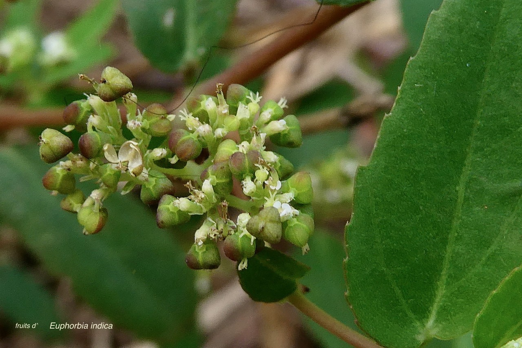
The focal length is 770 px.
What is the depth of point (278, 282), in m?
0.042
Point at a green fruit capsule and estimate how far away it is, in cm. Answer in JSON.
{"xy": [266, 225], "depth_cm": 3.8}
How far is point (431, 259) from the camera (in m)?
0.042
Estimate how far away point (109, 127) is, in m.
0.042
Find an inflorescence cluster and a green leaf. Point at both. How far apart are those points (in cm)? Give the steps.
Inflorescence cluster: pixel (188, 161), depth ≈ 4.3 cm
Green leaf: pixel (270, 275), depth ≈ 4.2 cm
Offset in the image plane ≈ 0.8 cm
Depth offset = 4.3 - 4.2 = 0.1 cm
Straight-line distance = √(offset in the image plane² + depth offset²) = √(0.8² + 0.1²) = 0.8 cm
